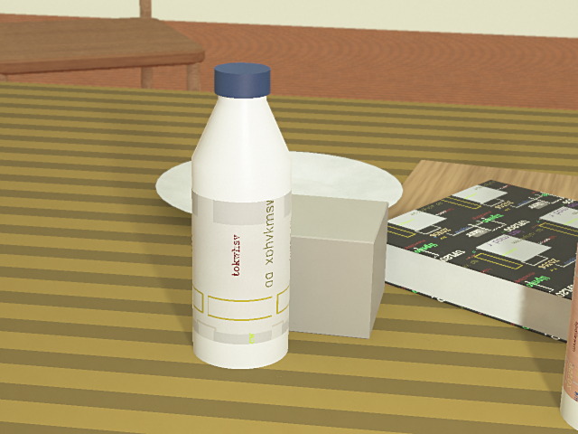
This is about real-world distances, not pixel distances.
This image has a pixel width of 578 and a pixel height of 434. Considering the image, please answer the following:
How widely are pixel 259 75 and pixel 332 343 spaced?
0.17 meters

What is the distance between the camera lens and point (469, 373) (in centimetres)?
64.2

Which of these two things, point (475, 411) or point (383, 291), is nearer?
point (475, 411)

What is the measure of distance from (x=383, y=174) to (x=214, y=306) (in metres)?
0.34

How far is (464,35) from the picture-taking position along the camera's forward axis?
5.11m

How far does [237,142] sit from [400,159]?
454mm

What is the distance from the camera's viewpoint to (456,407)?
605 millimetres

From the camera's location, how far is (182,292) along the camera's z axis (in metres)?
0.74

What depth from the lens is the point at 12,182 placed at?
0.96 meters

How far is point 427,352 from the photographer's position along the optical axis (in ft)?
2.19

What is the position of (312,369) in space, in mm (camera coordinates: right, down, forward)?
(13, 85, 643)

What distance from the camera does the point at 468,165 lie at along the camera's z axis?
40.30 inches

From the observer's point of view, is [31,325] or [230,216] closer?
[230,216]

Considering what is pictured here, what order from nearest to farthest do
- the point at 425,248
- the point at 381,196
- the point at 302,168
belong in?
the point at 425,248, the point at 381,196, the point at 302,168

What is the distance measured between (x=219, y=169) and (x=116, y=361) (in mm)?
129

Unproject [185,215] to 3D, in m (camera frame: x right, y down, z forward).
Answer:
(-0.079, -0.001, 0.885)

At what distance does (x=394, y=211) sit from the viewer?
90.0 cm
